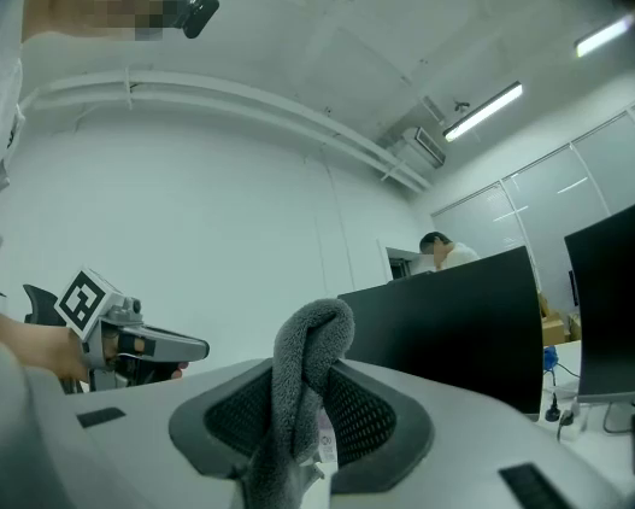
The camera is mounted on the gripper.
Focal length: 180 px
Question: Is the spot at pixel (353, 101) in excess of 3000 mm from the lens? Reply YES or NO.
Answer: NO

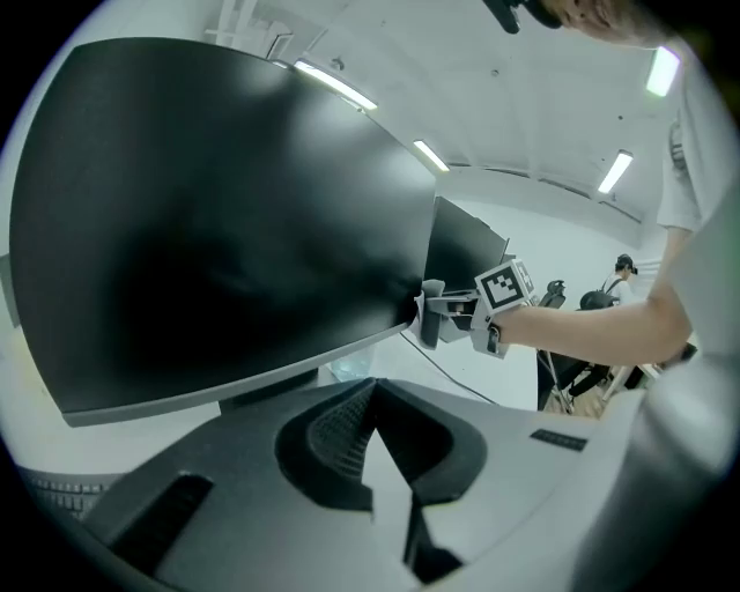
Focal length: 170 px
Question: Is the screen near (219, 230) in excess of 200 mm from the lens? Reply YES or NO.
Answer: NO

